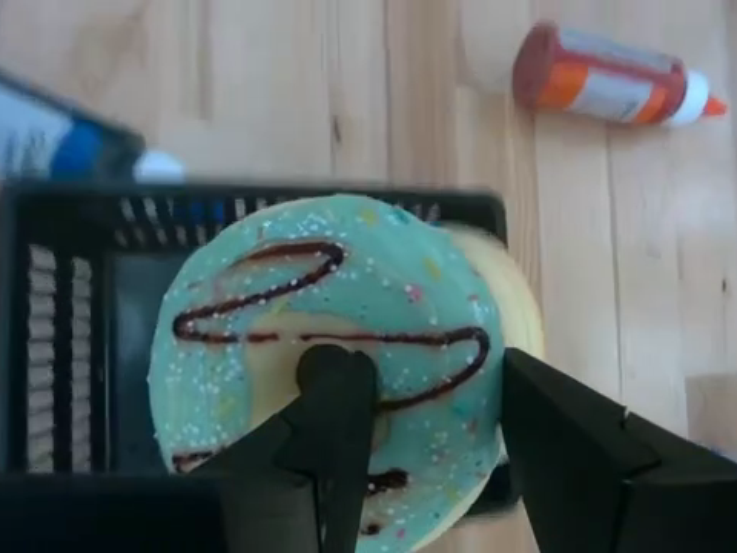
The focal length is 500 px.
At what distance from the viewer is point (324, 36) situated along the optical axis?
235 mm

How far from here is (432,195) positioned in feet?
0.574

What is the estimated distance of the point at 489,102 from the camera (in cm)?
25.3

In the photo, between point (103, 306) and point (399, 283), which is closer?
point (399, 283)

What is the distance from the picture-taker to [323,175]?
227 millimetres

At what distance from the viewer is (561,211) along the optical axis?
0.839 ft

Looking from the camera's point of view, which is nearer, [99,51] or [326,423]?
[326,423]

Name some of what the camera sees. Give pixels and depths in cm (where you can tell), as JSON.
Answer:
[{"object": "doughnut", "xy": [284, 292], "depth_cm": 10.3}, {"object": "black wire basket", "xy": [62, 231]}]

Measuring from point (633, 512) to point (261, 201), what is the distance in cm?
14.3

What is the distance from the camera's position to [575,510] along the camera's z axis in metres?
0.069

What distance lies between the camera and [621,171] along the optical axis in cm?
26.8

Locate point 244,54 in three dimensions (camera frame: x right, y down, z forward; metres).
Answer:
(-0.055, -0.099, 0.224)

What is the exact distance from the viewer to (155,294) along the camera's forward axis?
202 millimetres

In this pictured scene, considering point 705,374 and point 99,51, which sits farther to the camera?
point 705,374

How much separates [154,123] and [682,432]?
0.303m

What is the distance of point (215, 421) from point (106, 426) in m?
0.114

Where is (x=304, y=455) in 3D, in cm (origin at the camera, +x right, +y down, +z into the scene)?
(-0.8, 2.2, 6.2)

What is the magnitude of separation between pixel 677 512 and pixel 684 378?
26.1cm
